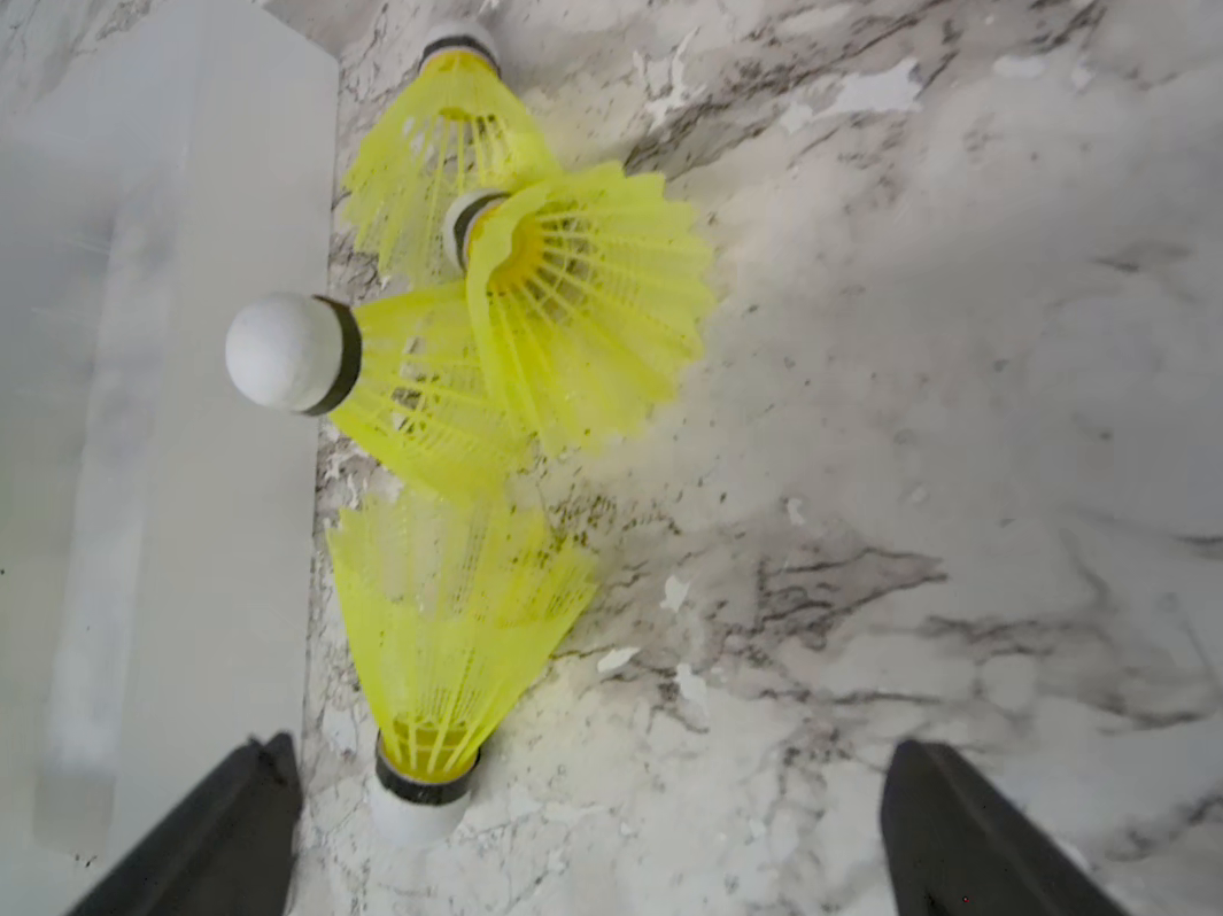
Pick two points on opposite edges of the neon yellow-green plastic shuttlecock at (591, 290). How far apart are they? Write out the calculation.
Actual size ~ 6.2 cm
Edges: (561, 176), (630, 432)
Size in pixels = sqrt((630 - 561)**2 + (432 - 176)**2) = 265 px
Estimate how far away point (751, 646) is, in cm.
17.1
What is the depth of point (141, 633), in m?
0.21
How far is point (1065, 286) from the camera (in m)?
0.15
